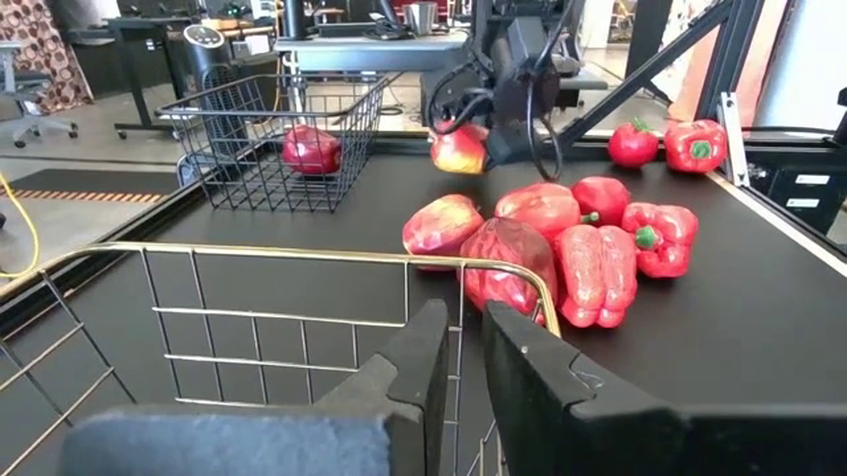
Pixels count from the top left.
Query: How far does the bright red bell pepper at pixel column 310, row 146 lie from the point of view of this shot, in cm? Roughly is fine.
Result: about 54 cm
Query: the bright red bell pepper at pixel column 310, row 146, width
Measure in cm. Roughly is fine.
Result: about 7 cm
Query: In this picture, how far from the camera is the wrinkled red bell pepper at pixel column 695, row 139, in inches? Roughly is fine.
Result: about 25 in
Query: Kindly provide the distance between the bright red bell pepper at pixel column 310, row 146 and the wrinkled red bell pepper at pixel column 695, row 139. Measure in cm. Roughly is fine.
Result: about 55 cm
